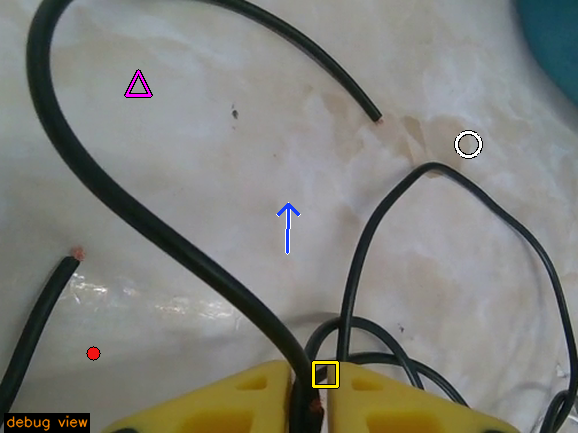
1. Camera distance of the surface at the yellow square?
Approximately 12.7cm
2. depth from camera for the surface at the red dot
Approximately 9.7cm
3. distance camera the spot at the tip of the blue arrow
Approximately 12.8cm
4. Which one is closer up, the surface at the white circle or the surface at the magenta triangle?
The surface at the magenta triangle
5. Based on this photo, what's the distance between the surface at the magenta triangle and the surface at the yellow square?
Approximately 9.1cm
